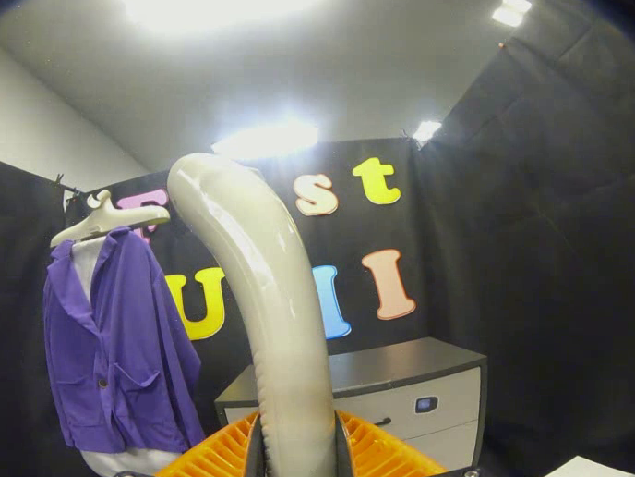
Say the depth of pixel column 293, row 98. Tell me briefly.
About 2626 millimetres.

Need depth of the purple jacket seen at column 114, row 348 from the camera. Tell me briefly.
Approximately 468 millimetres.

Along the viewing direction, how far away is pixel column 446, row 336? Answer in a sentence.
The camera is 955 millimetres from pixel column 446, row 336.

